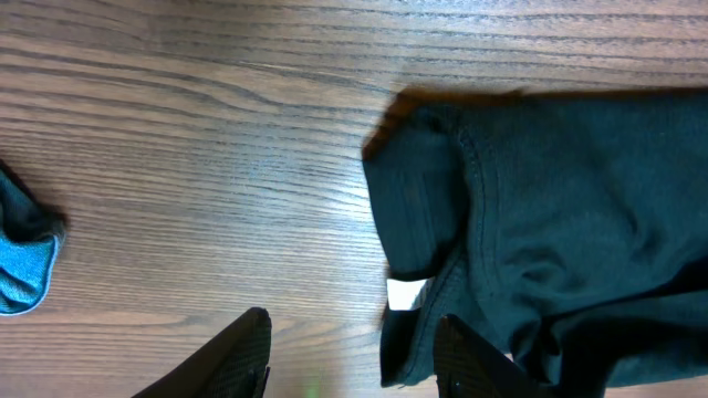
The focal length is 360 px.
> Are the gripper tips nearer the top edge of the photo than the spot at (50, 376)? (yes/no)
yes
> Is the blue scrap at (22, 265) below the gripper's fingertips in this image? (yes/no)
no
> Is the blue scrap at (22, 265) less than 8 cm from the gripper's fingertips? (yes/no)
no
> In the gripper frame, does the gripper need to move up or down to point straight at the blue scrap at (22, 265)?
down
